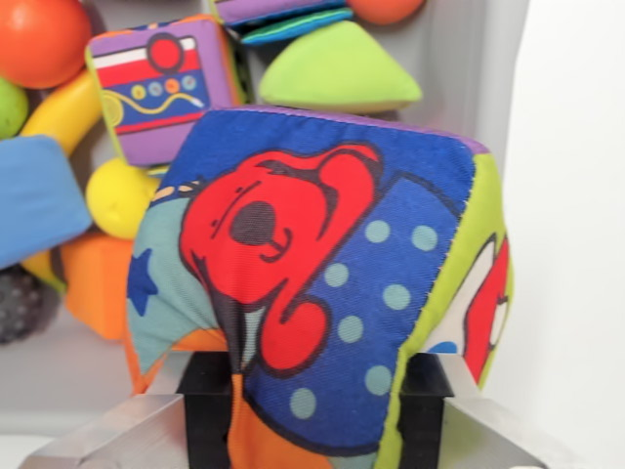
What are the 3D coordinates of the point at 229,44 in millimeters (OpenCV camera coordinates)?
(-58, -123, 319)

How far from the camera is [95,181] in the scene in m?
0.350

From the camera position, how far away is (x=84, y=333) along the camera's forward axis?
0.412 metres

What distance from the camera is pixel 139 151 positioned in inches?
12.47

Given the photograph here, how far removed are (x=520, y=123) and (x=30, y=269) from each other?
0.396m

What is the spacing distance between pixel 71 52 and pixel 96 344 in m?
0.221

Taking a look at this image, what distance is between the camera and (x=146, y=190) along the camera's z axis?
0.349m

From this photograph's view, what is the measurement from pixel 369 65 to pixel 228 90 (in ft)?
0.291

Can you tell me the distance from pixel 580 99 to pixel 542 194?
7.6 cm

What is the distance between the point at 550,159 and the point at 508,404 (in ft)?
0.729

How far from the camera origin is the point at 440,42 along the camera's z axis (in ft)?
1.065

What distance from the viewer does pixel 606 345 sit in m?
0.434

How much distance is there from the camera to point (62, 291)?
40.6cm

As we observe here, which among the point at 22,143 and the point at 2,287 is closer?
the point at 22,143

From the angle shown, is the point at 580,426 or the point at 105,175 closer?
the point at 105,175

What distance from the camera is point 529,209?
40.3cm

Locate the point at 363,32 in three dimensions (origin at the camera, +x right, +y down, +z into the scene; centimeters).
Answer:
(2.6, -12.0, 29.3)

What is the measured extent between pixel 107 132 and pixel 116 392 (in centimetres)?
19.4

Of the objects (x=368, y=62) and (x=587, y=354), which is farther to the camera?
(x=587, y=354)

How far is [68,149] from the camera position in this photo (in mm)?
370

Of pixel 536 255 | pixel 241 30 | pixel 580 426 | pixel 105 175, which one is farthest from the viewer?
pixel 580 426

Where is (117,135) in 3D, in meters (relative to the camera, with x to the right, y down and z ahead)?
(-0.127, -0.063, 0.313)

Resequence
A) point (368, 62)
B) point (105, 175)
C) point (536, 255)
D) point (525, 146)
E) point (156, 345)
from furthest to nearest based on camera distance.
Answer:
point (536, 255), point (525, 146), point (105, 175), point (368, 62), point (156, 345)
